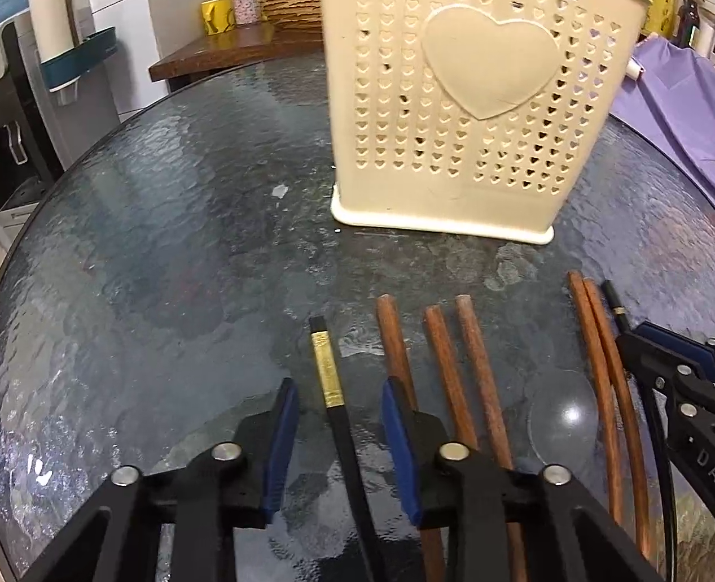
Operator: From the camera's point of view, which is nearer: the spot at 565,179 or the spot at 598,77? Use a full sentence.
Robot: Depth-wise, of the spot at 565,179 and the spot at 598,77, the nearer is the spot at 598,77.
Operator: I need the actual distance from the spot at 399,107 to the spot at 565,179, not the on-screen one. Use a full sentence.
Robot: Measured point to point, the spot at 399,107 and the spot at 565,179 are 9.4 cm apart.
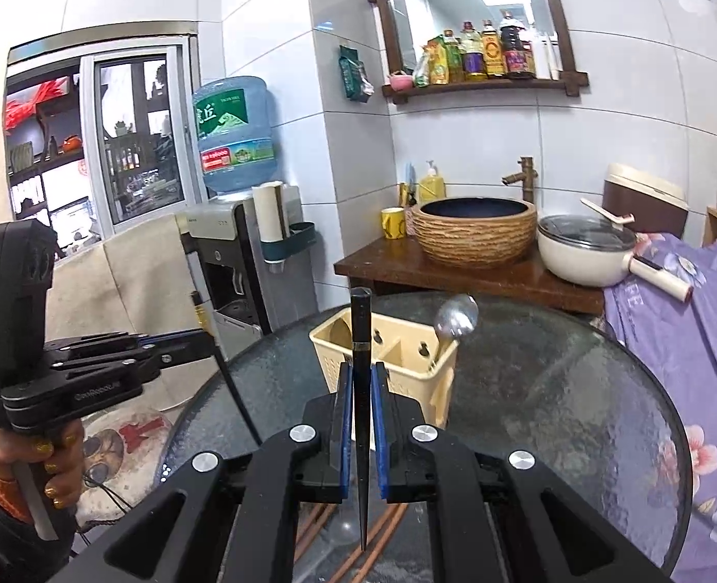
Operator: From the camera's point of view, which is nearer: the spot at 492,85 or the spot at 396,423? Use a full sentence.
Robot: Depth-wise, of the spot at 492,85 and the spot at 396,423, the nearer is the spot at 396,423.
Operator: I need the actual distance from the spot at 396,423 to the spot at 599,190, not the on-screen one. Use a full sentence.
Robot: Measured point to point, the spot at 396,423 and the spot at 599,190 are 116.0 cm apart.
